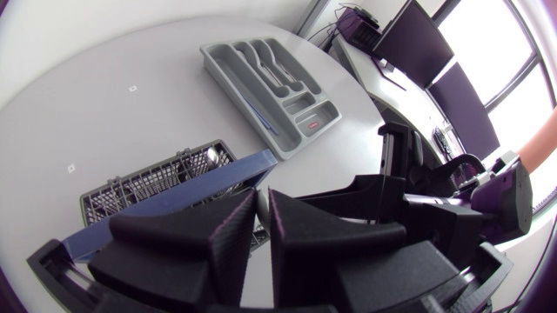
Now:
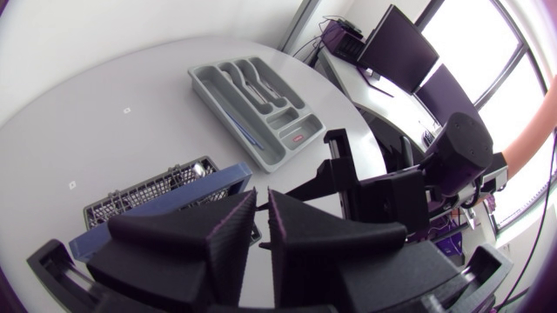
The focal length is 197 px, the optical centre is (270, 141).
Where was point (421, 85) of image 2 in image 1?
[434, 81]
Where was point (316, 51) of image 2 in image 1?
[330, 38]
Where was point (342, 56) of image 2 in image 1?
[357, 44]
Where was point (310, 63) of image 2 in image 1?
[324, 48]
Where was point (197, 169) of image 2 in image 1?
[209, 154]
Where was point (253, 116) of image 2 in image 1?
[269, 99]
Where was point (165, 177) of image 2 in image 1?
[173, 162]
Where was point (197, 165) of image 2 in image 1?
[210, 150]
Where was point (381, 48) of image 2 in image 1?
[397, 40]
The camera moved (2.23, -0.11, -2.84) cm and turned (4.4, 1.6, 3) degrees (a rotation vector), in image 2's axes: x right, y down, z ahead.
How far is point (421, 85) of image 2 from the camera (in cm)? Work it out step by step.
Match in image 1: (434, 81)
Lens distortion: too large to triangulate
Estimated depth ≈ 122.1 cm
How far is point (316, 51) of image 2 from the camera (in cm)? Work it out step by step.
Match in image 1: (330, 38)
Lens distortion: too large to triangulate
Estimated depth ≈ 135.4 cm
